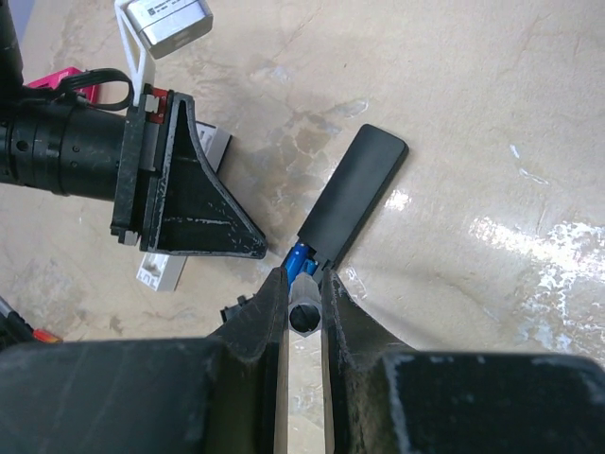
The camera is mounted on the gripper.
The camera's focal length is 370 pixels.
**Need the farther of point (x=370, y=323) and point (x=34, y=165) from the camera.**
point (x=34, y=165)

**Point (x=371, y=113) vs point (x=493, y=288): is the first one nearer the camera?**
no

**Distance between point (x=366, y=78) and point (x=493, y=288) please
Measure in m. Number only.**
0.172

**Please determine how far apart point (x=370, y=323) and point (x=34, y=165) are. Measure in m. Number only.**
0.216

**Kindly provide the distance between point (x=371, y=113) and point (x=572, y=38). Measure in m. Number only.**
0.126

**Camera distance of point (x=372, y=191) in m? Number only.**
0.248

**Compute the depth of point (x=572, y=38) in camera coordinates. Measure in m. Number only.**
0.218

**Depth reading at point (x=366, y=78) in m? Number only.**
0.276

